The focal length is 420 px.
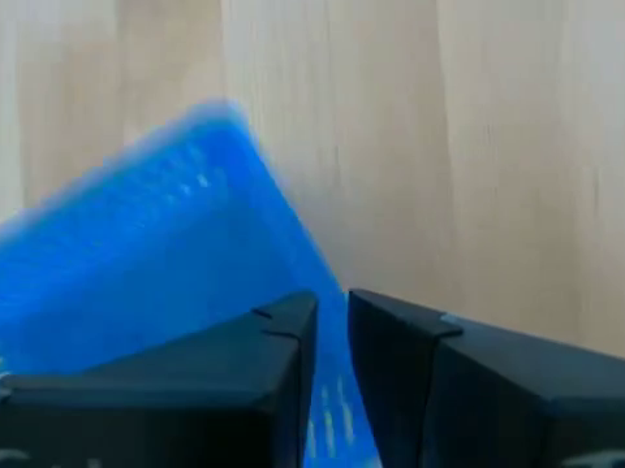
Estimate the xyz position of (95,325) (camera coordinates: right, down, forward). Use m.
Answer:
(-0.095, 0.040, 0.180)

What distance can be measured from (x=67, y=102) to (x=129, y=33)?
43mm

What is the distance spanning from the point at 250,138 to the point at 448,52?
93 millimetres

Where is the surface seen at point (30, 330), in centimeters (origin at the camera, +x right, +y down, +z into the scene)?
(-12.5, 4.3, 17.9)

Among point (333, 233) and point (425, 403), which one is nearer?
point (425, 403)

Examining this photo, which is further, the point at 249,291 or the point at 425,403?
the point at 249,291

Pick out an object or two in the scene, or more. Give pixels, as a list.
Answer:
- blue basket (108, 260)

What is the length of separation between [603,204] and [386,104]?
9.9 cm

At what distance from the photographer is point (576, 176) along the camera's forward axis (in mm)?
179

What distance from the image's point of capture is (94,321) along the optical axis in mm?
180

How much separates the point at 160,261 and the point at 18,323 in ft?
0.23

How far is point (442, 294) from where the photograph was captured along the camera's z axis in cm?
17.8

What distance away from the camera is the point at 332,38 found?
0.608 ft

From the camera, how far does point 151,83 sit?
188mm

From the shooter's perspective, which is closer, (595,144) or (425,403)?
(425,403)

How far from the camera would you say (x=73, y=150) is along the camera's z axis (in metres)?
0.19

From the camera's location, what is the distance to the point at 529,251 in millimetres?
178

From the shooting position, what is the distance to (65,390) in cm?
3.6
